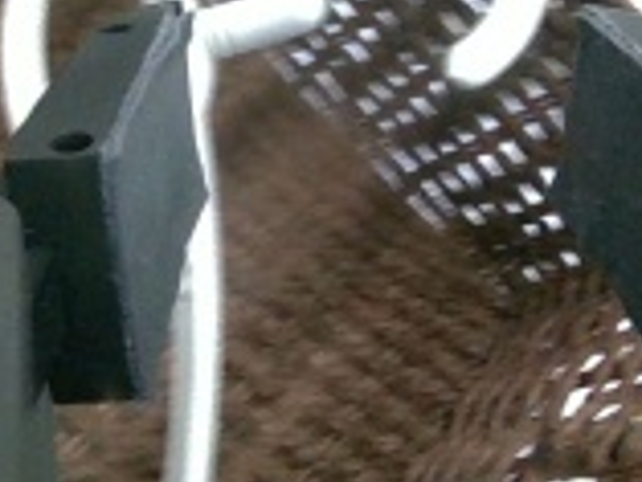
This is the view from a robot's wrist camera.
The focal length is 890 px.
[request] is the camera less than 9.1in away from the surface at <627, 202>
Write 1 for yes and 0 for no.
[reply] 1
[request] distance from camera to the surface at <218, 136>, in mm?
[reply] 289mm
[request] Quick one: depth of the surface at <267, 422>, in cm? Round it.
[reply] 27cm
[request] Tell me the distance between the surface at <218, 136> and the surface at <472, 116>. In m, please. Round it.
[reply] 0.08m
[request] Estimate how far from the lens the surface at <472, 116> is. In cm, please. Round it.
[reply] 27cm
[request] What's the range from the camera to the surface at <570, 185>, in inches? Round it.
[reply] 5in
